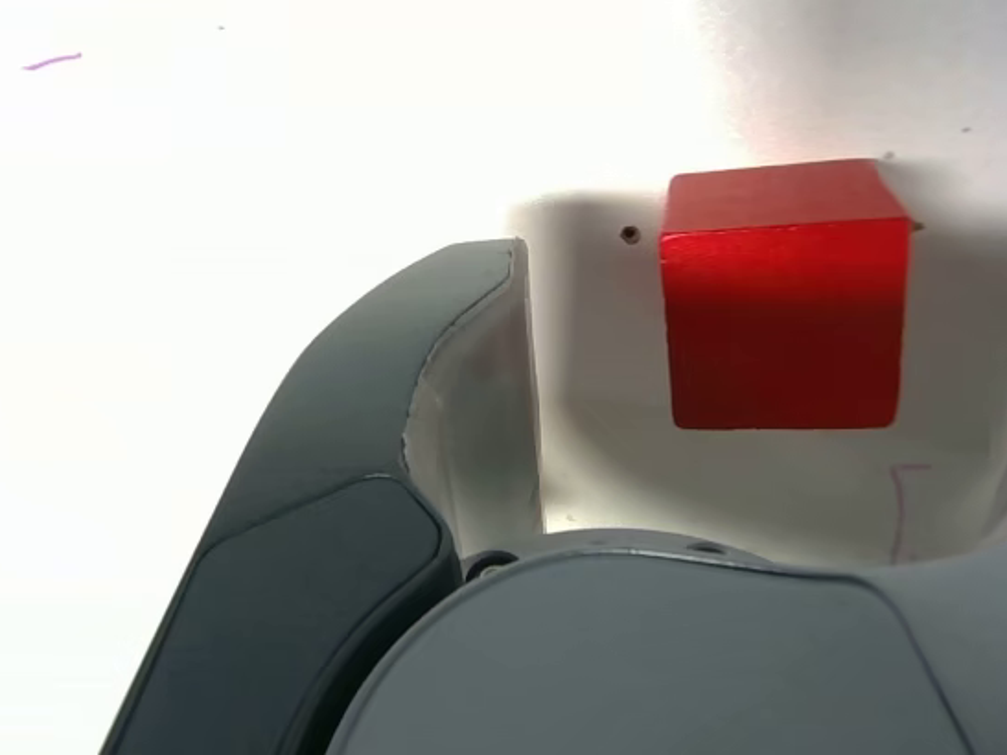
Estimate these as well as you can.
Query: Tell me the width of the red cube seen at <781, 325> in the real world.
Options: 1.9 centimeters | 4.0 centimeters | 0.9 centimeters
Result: 4.0 centimeters
